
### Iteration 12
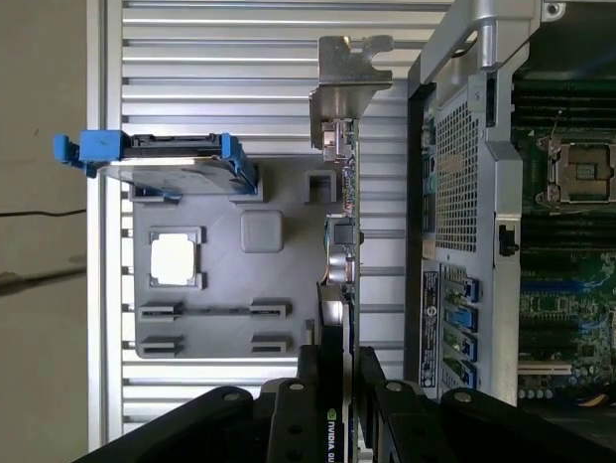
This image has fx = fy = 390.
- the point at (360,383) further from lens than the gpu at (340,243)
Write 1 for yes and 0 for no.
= 0
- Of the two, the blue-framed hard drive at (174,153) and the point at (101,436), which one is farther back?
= point at (101,436)
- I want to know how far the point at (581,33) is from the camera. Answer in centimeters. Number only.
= 30.3
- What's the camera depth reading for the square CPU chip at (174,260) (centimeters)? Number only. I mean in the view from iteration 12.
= 38.9
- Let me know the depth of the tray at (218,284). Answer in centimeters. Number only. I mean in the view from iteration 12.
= 40.4

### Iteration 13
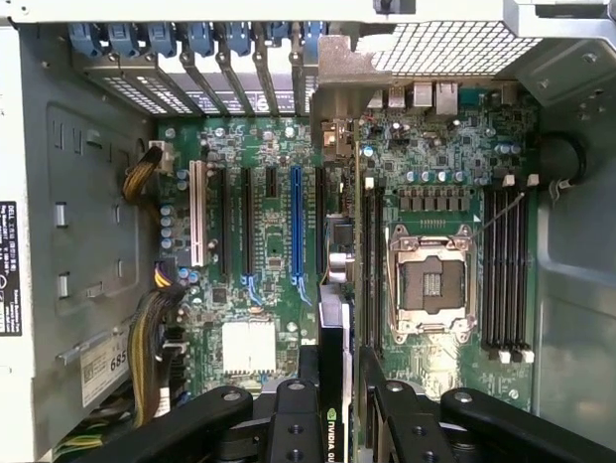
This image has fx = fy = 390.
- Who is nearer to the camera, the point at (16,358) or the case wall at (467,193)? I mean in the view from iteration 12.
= case wall at (467,193)

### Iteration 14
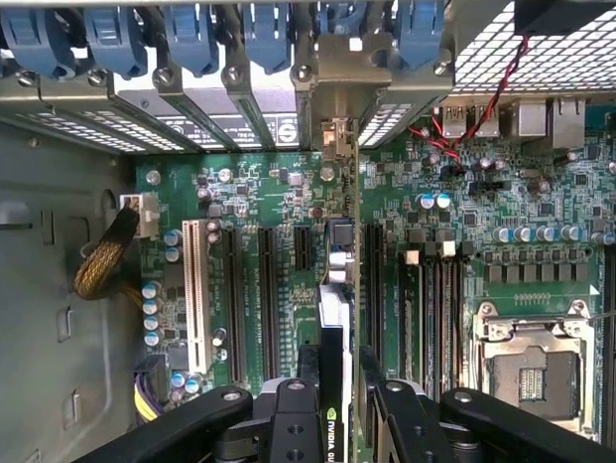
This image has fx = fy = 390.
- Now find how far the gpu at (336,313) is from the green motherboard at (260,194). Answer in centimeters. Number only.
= 10.0
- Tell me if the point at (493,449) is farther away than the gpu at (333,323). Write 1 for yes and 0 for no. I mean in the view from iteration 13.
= 0
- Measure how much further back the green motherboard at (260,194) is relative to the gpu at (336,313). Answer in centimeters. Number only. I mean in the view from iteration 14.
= 7.7
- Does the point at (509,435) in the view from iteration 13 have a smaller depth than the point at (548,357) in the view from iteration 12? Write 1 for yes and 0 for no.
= 1
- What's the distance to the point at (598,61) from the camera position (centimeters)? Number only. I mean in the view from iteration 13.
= 21.3
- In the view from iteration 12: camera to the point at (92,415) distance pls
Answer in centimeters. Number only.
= 41.3
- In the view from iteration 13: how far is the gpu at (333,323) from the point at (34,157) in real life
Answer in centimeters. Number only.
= 16.6
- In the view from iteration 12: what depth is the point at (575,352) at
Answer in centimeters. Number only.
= 39.2
